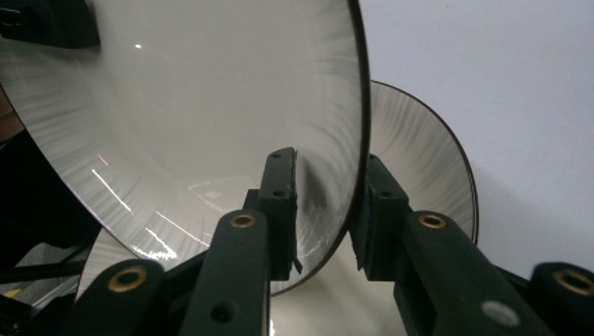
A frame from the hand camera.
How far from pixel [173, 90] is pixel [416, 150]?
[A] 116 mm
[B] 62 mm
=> [A] 116 mm
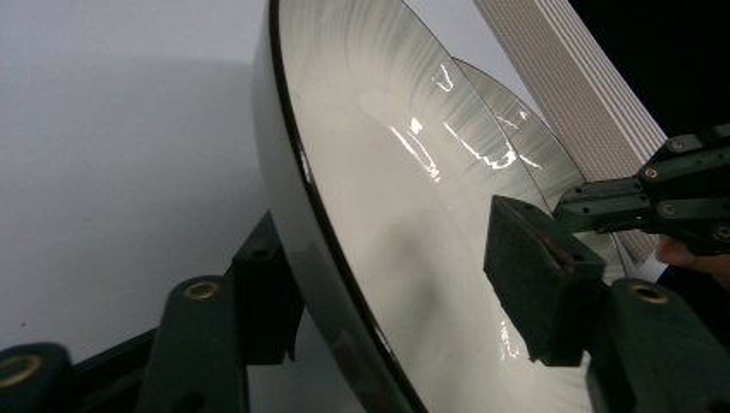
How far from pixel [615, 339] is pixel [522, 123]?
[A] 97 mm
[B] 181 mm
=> [B] 181 mm
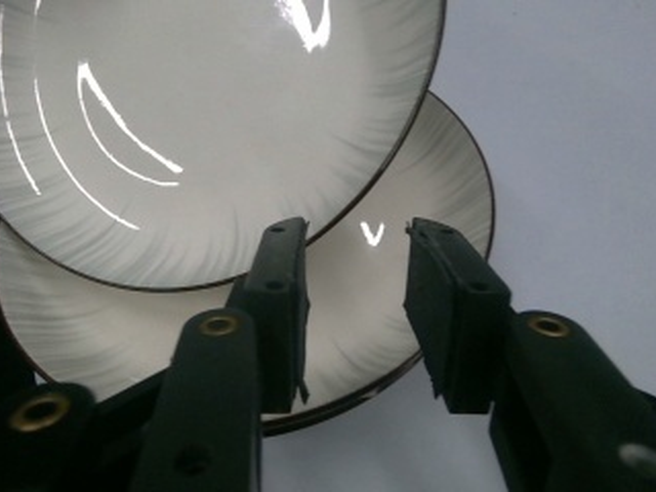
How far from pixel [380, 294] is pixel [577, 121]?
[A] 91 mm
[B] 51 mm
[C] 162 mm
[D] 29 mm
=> [C] 162 mm
